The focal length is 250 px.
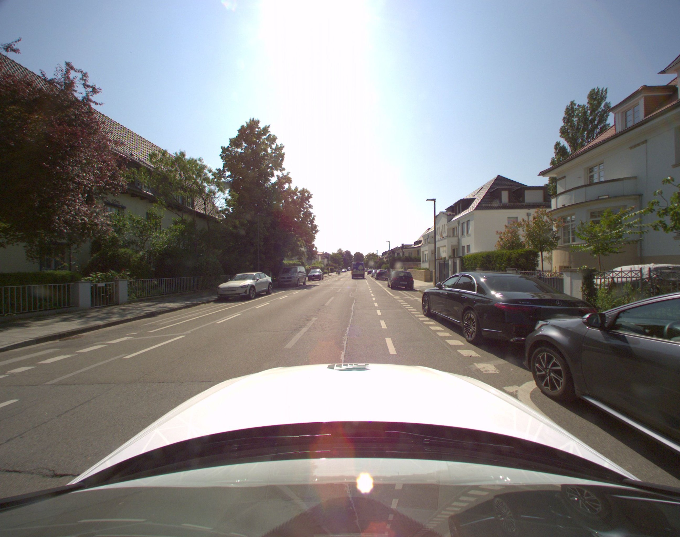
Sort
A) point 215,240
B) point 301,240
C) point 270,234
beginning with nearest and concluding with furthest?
point 215,240
point 270,234
point 301,240

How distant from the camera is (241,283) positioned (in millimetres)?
13612

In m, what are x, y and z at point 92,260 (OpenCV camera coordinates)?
(-13.34, -0.33, 13.44)

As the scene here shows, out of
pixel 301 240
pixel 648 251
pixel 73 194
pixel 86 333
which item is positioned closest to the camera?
pixel 86 333

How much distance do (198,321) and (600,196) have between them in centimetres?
1999

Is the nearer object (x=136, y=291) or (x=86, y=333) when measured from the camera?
(x=86, y=333)

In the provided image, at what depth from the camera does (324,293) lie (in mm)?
15542

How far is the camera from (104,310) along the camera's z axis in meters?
9.59

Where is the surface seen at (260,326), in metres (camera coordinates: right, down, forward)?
(-2.28, 1.56, 6.83)

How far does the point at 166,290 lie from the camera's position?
14470 mm

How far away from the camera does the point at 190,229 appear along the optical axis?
57.4 feet

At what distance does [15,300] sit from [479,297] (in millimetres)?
13805

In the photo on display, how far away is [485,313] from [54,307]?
1408 centimetres

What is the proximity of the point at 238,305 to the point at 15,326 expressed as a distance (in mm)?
6069

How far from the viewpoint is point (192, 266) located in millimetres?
16788

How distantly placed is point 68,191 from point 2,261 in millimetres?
9791

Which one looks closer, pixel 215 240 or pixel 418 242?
pixel 215 240

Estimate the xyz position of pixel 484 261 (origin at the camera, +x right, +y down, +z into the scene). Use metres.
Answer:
(8.26, -0.34, 14.97)

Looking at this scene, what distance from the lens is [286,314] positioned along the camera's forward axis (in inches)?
336

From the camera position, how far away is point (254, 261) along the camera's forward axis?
84.0ft

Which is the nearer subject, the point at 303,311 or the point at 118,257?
the point at 303,311

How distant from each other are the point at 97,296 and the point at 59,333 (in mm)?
6864

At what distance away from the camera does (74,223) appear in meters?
8.64
